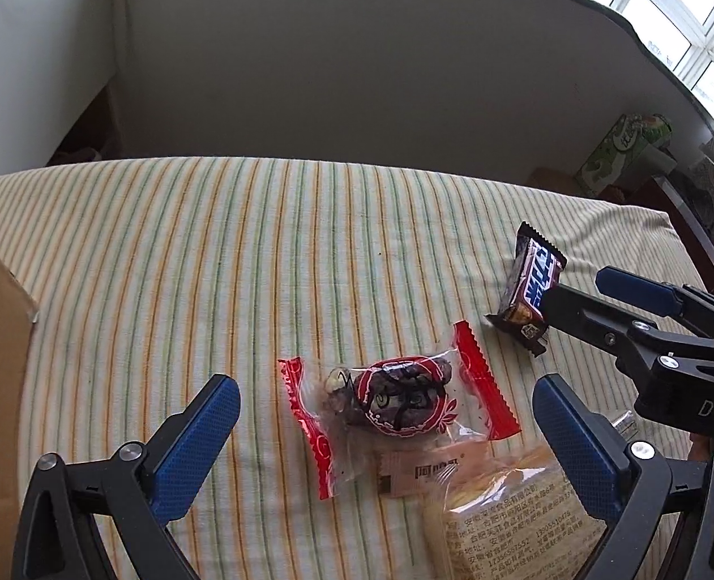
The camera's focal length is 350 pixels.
Could you tell me how far apart the green tissue box located at (620, 149) and the spot at (475, 439) really are in cm?
About 87.1 cm.
Answer this for the image: the spot at (518, 295) closer to the camera than the green tissue box located at (620, 149)?
Yep
The striped table located at (224, 267) is less than 33 cm from camera, true?
Yep
How far does the camera sit from the spot at (426, 34) in cm?
Roughly 45.5 cm from the viewpoint.
How much is the distance from the striped table located at (224, 267) to the bar located at (530, 290) in cm?
Best guess: 15.5 cm.
Who is nearer to the camera, the bar located at (530, 290) or the spot at (306, 0)?
The bar located at (530, 290) is closer to the camera.
